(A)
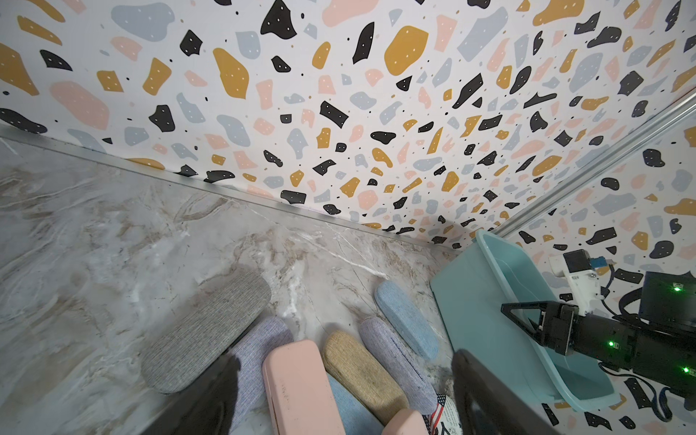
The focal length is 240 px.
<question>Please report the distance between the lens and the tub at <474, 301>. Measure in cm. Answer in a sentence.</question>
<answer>The tub at <474, 301> sits about 49.0 centimetres away.</answer>
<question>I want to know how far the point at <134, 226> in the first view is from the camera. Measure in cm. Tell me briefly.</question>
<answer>About 33.4 centimetres from the camera.</answer>
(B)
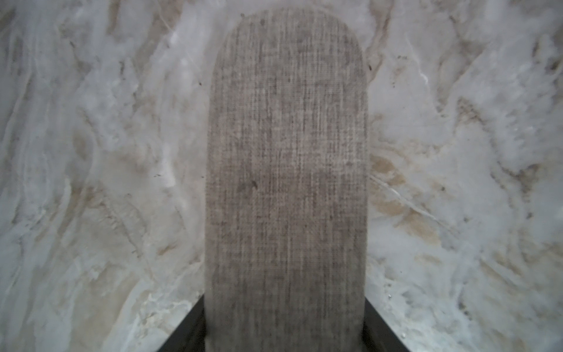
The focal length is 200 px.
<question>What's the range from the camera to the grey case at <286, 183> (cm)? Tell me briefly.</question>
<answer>6.5 centimetres, roughly.</answer>
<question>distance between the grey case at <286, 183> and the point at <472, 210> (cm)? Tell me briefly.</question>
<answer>9.1 centimetres or so.</answer>
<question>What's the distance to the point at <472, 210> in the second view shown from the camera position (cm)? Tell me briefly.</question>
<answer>Estimated at 9.0 centimetres.</answer>
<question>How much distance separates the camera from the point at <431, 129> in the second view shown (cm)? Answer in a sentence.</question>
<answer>That's 9.2 centimetres.</answer>
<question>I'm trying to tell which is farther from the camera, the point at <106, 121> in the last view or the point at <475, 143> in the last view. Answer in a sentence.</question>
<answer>The point at <106, 121> in the last view is deeper.</answer>
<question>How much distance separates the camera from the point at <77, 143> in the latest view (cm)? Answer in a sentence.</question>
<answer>The point at <77, 143> in the latest view sits about 11.6 centimetres away.</answer>
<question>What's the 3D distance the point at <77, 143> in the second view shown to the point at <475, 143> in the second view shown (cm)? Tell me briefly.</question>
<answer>Approximately 21.0 centimetres.</answer>
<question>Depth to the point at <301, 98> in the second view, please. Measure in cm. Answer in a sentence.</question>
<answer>The camera is 6.6 centimetres from the point at <301, 98> in the second view.</answer>
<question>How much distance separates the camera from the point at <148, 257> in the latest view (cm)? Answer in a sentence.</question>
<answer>That's 11.1 centimetres.</answer>
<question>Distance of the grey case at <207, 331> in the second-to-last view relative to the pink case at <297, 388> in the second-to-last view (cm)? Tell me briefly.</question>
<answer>Best guess: 12.0 centimetres.</answer>
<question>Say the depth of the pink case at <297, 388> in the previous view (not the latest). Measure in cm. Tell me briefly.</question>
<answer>About 27.6 centimetres from the camera.</answer>
